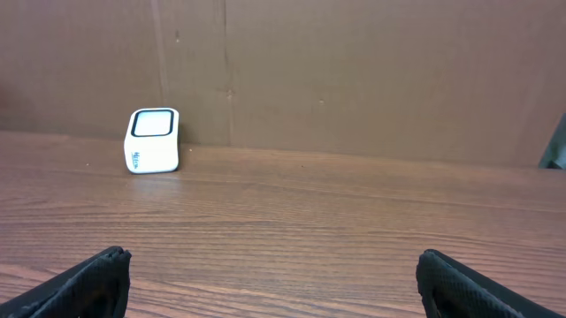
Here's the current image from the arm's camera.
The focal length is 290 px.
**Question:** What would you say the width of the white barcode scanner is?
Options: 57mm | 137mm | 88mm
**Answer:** 88mm

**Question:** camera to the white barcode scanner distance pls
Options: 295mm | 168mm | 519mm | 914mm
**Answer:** 519mm

